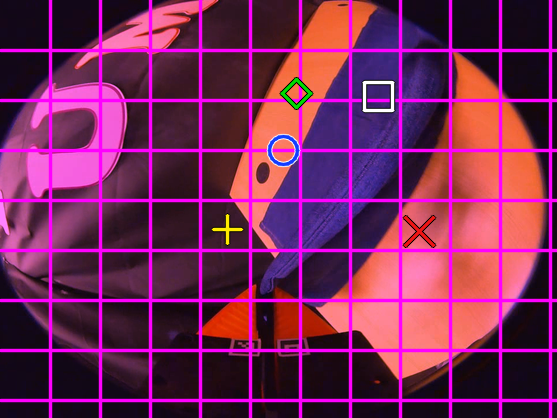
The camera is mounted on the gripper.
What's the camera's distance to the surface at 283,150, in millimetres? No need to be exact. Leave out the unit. 388
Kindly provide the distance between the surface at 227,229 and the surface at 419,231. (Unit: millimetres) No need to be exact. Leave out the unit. 536
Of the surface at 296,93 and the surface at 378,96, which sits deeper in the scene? surface at 296,93
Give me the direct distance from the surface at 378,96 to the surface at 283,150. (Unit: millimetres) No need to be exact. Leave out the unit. 240
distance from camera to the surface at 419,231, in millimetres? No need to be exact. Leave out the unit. 176
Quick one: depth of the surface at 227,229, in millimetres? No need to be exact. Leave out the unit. 589
